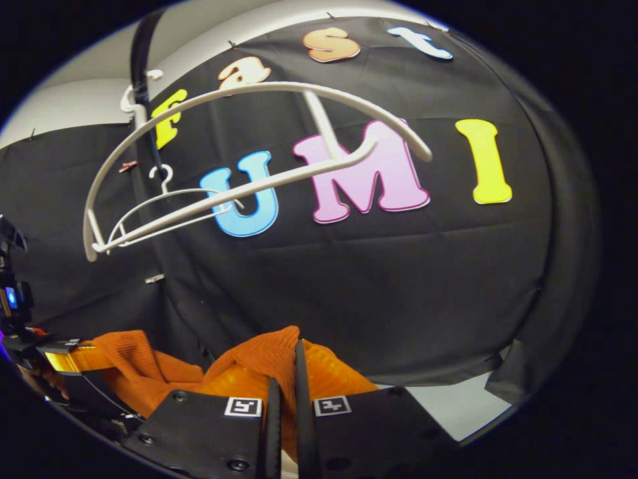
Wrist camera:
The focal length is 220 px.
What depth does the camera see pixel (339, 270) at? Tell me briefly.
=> Measured from the camera, pixel (339, 270) is 690 mm away.
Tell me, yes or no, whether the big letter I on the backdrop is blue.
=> No, it's yellow.
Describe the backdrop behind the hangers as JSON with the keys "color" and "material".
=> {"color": "black", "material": "cloth"}
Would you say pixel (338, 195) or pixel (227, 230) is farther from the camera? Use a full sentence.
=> Of the pair pixel (338, 195) and pixel (227, 230), the one farther out is pixel (227, 230).
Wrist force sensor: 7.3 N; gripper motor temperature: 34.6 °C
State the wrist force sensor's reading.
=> The wrist force sensor reads 7.3 N.
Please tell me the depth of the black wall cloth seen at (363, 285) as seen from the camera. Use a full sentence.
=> The picture puts the black wall cloth seen at (363, 285) at a depth of 684 mm.
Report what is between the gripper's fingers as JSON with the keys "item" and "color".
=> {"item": "fabric", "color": "orange"}
